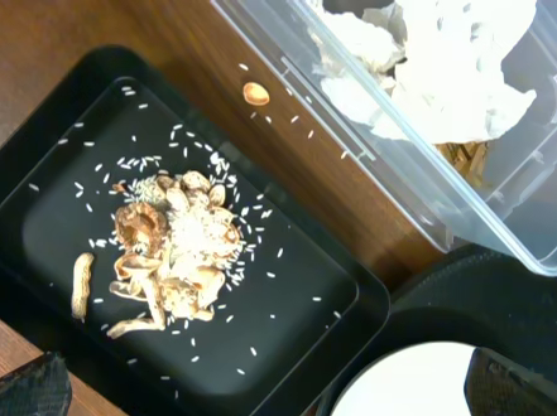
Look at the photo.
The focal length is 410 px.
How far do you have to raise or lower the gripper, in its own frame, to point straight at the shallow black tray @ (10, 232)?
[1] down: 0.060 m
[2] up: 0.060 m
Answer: 1
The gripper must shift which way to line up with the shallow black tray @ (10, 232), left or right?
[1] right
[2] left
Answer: 2
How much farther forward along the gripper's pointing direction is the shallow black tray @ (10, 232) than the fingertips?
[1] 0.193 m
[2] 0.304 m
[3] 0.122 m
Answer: 1
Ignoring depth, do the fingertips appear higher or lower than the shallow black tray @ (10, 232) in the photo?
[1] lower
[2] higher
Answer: 1
